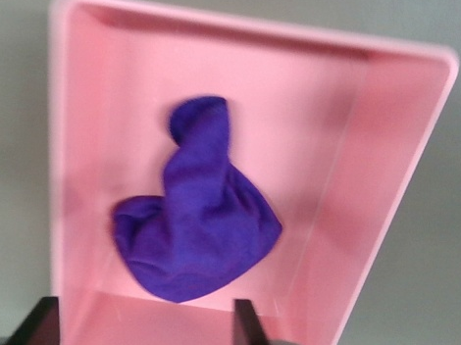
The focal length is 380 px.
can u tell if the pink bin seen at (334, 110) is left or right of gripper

right

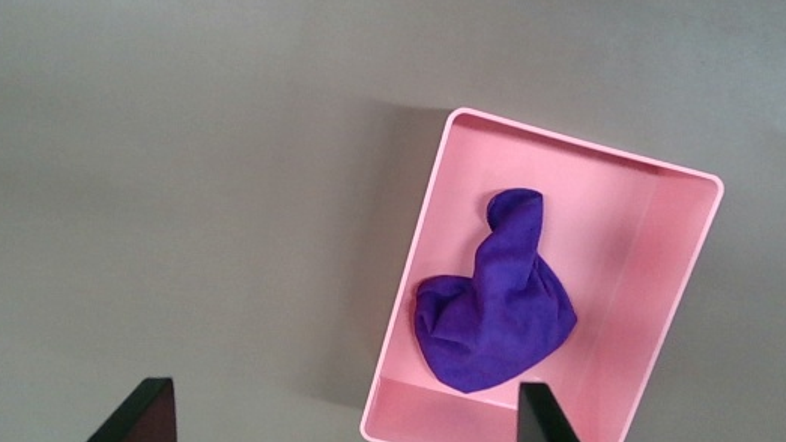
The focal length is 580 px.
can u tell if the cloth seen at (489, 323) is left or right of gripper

right

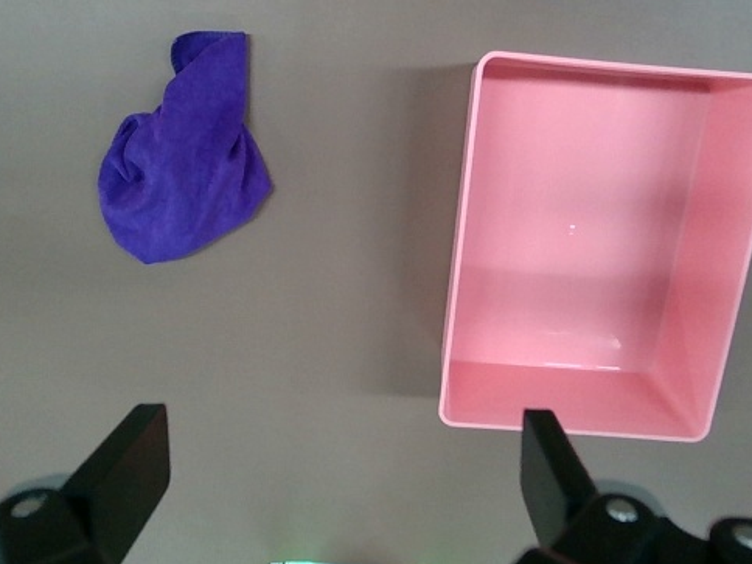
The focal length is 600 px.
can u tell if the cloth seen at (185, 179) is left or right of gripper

left

